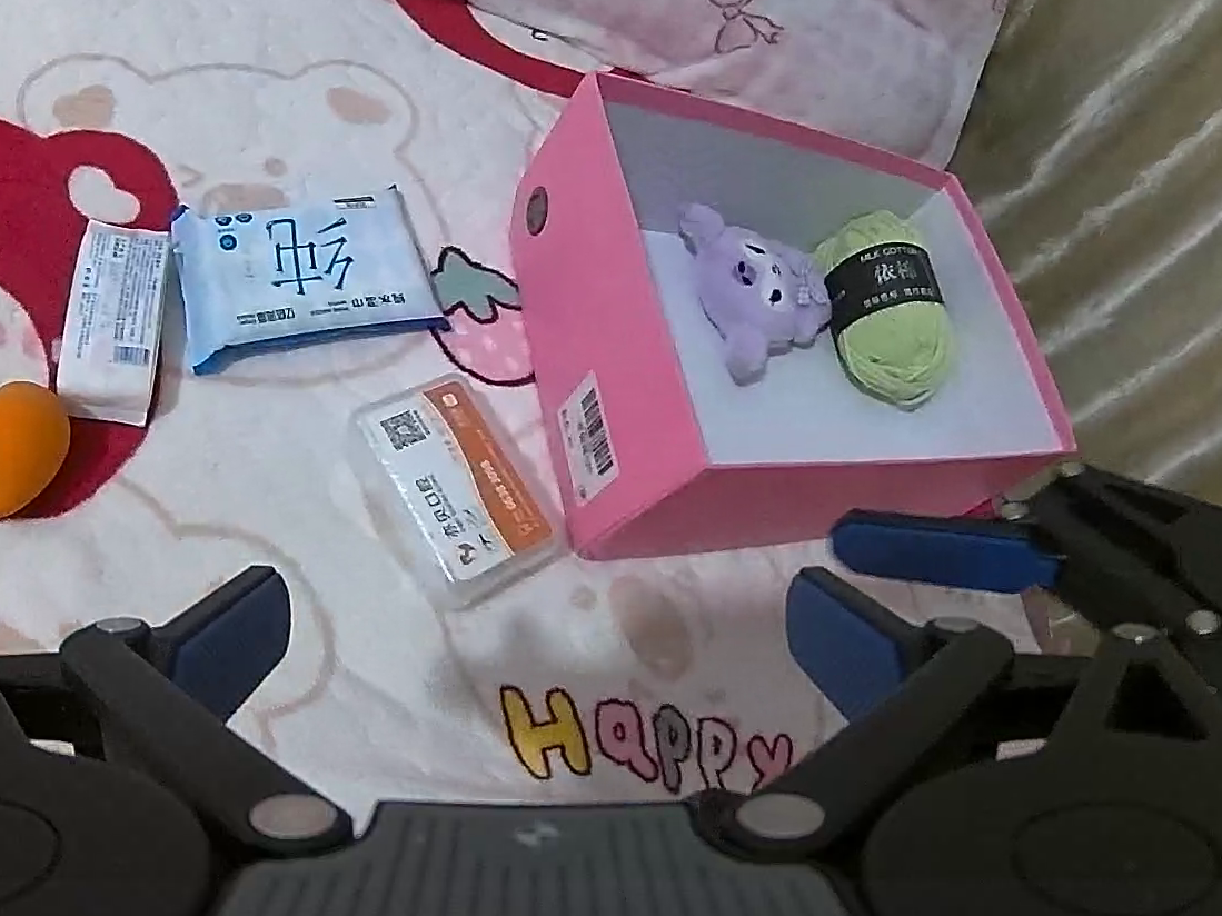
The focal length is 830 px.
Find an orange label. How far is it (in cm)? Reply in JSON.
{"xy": [502, 483], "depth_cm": 34.3}
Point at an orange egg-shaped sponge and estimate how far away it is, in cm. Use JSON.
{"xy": [22, 448], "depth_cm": 27.0}
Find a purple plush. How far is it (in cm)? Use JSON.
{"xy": [751, 287], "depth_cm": 45.6}
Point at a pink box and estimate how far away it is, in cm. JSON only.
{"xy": [634, 320], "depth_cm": 32.5}
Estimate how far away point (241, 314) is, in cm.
34.6
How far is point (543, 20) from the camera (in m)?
0.540
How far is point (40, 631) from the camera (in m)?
0.261
